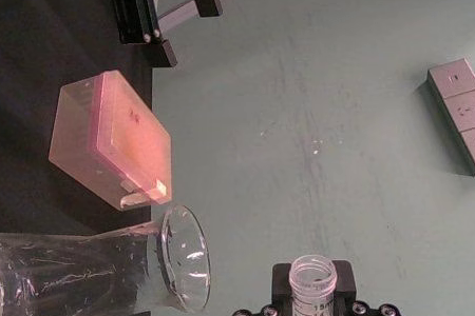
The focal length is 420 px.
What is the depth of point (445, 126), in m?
0.855
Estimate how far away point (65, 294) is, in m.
0.162
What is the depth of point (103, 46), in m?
0.468
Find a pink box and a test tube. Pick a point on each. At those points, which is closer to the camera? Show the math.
Pink box: at (110, 142), depth ≈ 33.2 cm
Test tube: at (311, 272), depth ≈ 15.2 cm
Depths: 15.2 < 33.2
Closer: test tube
